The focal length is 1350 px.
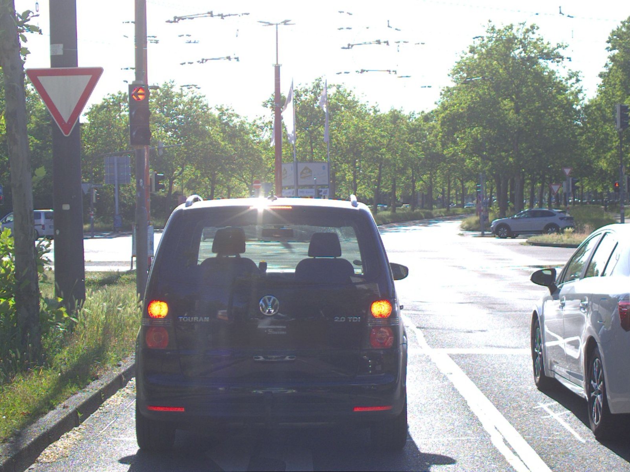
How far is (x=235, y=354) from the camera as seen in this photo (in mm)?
7956

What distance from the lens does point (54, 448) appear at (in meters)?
8.47

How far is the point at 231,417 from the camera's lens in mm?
7988

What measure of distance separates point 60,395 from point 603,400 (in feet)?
13.2

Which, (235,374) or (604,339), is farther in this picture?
(604,339)

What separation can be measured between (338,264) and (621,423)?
2233mm

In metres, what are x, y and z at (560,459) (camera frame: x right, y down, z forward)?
(1.54, 1.39, 8.45)

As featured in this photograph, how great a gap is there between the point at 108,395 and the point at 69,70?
200 inches

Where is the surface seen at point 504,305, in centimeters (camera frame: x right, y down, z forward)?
(325, 119, 2313)

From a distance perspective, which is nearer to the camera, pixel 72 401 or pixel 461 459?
pixel 461 459

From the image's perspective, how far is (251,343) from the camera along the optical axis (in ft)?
26.5

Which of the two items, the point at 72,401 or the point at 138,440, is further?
the point at 72,401

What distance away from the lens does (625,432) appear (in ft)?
28.8

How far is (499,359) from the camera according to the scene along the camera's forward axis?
14231 mm

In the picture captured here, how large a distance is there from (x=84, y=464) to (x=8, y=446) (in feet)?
1.56

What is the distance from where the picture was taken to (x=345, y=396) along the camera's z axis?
7.95 metres

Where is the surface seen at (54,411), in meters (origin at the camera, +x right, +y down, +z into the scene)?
(-1.82, 1.22, 9.42)

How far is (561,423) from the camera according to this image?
9.92 m

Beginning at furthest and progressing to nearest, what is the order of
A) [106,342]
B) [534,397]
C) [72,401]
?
[106,342] → [534,397] → [72,401]

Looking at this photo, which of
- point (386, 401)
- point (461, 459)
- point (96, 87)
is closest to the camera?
point (386, 401)

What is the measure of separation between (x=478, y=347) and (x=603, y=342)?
21.3ft

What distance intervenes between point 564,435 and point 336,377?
2213 millimetres

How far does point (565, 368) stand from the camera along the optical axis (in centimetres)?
1112
